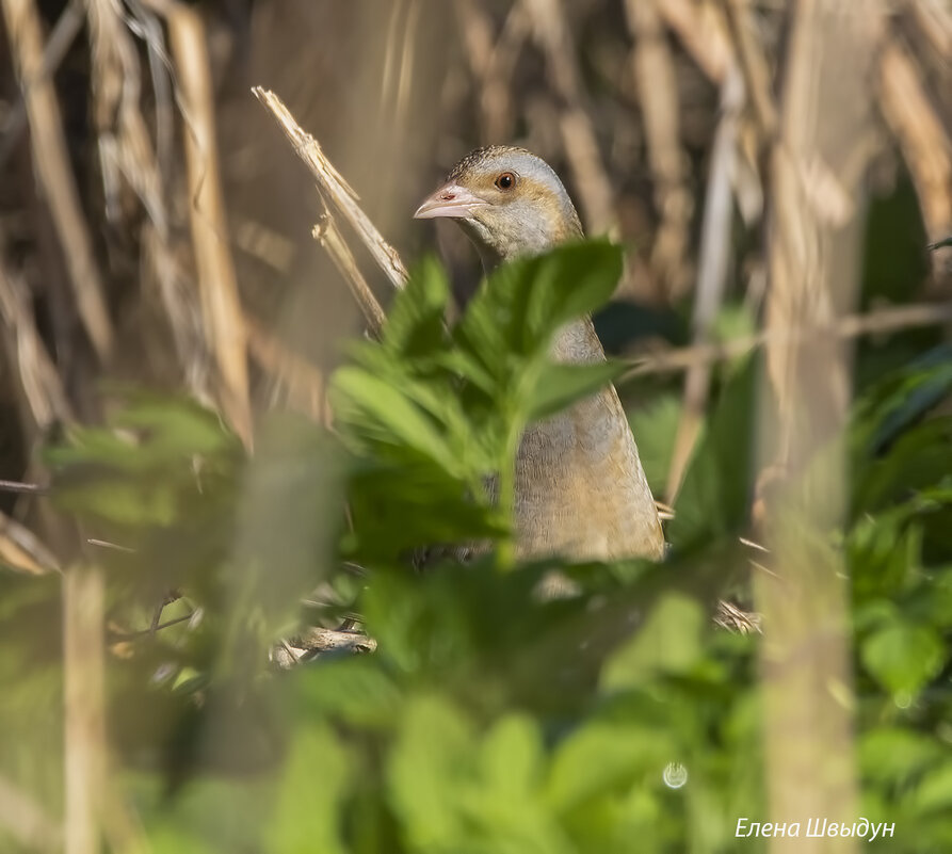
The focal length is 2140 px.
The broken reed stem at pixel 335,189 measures 0.3 inches across.
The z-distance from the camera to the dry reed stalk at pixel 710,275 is 32.1 inches.
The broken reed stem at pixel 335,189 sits 22.9 inches from the camera.
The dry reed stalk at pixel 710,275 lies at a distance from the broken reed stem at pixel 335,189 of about 10.4 inches.
